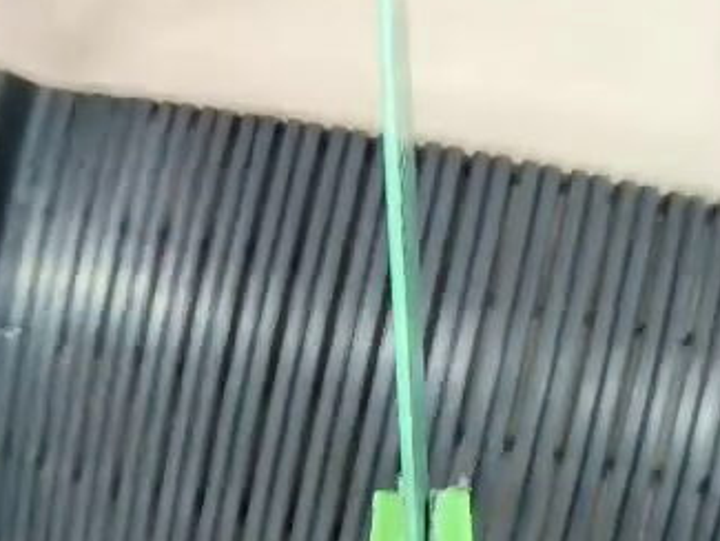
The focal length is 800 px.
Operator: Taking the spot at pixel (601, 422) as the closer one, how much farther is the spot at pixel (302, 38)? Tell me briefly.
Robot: Something like 52 millimeters.
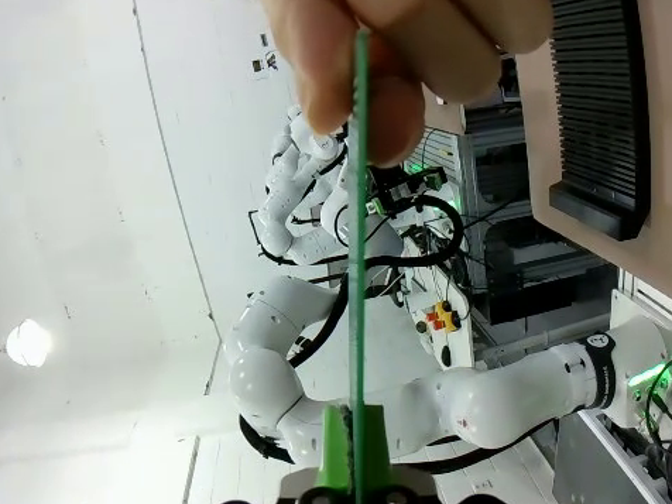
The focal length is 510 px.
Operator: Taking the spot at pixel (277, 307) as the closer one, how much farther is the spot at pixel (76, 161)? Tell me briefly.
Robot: Something like 3792 millimeters.
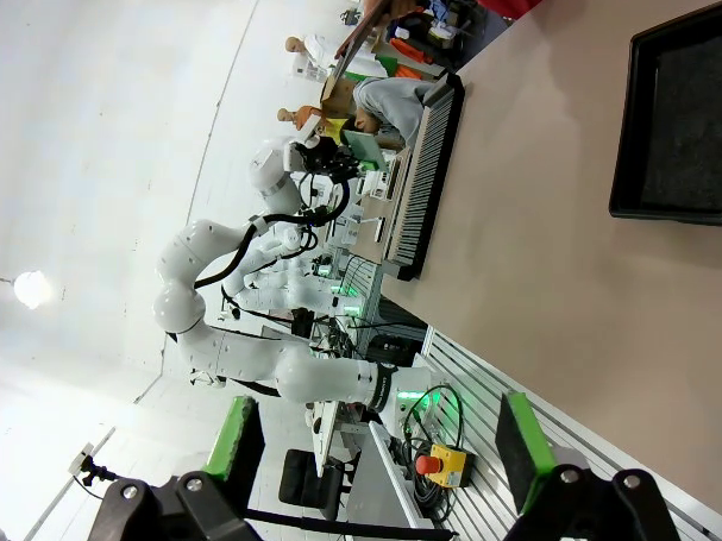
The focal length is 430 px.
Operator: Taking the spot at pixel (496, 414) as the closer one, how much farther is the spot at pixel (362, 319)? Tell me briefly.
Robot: Something like 1413 millimeters.
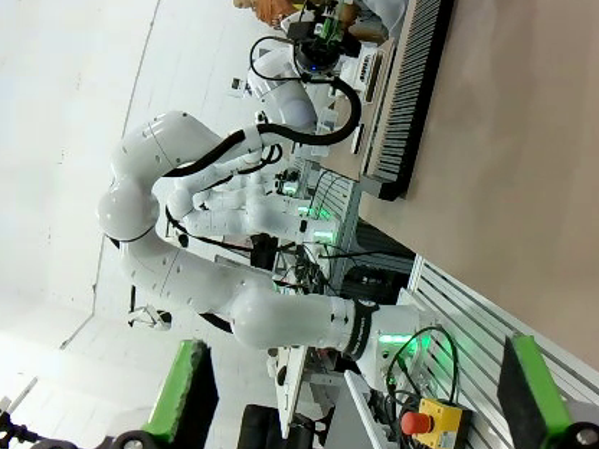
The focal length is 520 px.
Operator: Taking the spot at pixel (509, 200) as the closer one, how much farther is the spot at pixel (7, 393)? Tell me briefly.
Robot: Something like 2888 millimeters.
